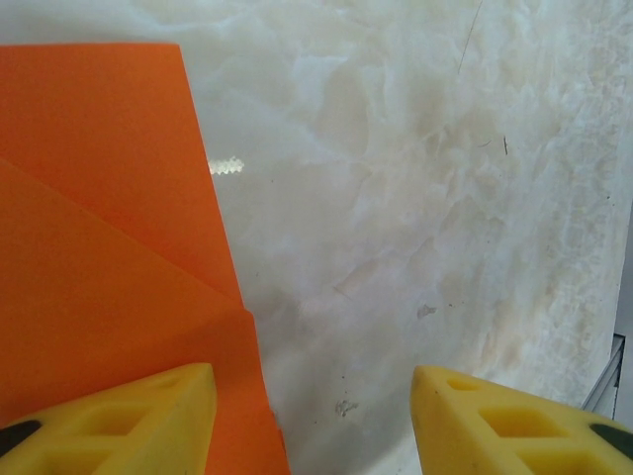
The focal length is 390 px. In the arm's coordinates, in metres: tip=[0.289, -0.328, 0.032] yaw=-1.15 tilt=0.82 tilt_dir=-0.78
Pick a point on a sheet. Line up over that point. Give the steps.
Sheet: pixel (99, 247)
Going straight down, the gripper lands at: (266, 356)
Offset right in the picture ~ -0.040 m
Offset up in the picture ~ 0.036 m
Picture right, in the arm's axes = (cos(yaw), sin(yaw)) = (cos(-1.15), sin(-1.15)) = (0.408, -0.913)
Picture up, in the arm's axes = (-sin(yaw), cos(yaw)) = (0.913, 0.408)
Move = offset right * picture right + offset up * picture up = -0.040 * (0.408, -0.913) + 0.036 * (0.913, 0.408) = (0.017, 0.051) m
Target = tip + move = (0.289, -0.328) + (0.017, 0.051) = (0.306, -0.277) m
Length of the move = sqrt(0.017**2 + 0.051**2) = 0.054 m
Already lined up (within 0.02 m)? 0.054 >= 0.02, so no
